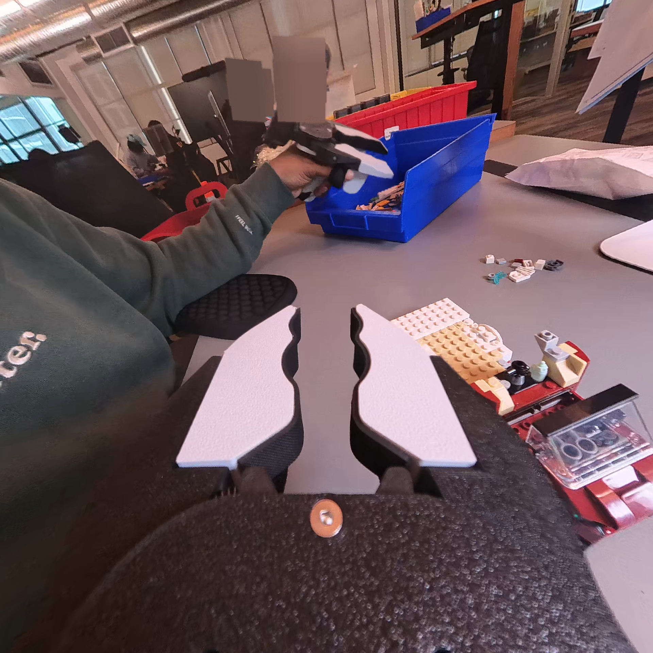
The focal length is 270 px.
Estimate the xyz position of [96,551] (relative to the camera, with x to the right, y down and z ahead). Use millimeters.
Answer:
(-41, 40, 48)

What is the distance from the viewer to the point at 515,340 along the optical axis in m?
0.239

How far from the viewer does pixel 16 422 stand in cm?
17.1

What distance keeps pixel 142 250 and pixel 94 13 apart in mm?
6151

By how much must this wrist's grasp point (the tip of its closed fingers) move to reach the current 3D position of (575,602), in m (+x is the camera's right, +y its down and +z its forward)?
(0.040, 0.052, -0.101)

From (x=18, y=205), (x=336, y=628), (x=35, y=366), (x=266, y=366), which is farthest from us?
(x=18, y=205)

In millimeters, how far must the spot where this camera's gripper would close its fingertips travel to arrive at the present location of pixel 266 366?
62

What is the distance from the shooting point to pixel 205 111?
4213 millimetres

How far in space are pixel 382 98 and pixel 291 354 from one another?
1.175 metres

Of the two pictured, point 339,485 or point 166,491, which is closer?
point 166,491

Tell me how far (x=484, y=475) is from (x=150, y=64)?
7436 millimetres

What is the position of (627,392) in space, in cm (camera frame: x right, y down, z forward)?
(14.0, 3.1, 12.8)

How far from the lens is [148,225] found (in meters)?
0.991

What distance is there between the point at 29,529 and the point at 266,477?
0.203 meters

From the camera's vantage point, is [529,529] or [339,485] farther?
[339,485]

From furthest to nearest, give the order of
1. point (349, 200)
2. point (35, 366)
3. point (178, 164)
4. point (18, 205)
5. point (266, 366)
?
point (178, 164) → point (349, 200) → point (18, 205) → point (35, 366) → point (266, 366)

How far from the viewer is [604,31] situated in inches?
10.44

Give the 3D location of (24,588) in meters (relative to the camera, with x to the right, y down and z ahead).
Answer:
(-0.163, 0.141, 0.148)

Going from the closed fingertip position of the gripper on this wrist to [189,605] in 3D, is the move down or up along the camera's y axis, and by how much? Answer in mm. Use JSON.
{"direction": "down", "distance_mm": 49}

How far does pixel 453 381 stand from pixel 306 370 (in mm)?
203

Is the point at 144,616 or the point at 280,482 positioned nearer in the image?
the point at 144,616

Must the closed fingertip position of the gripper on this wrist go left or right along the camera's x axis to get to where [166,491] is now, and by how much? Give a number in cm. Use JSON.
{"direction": "left", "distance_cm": 3.3}

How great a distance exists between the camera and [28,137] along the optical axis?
189.87 inches

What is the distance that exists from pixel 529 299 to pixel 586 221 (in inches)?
7.02

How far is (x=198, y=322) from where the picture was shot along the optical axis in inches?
14.59

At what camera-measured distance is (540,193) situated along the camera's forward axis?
1.409 ft

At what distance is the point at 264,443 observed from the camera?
0.066 meters
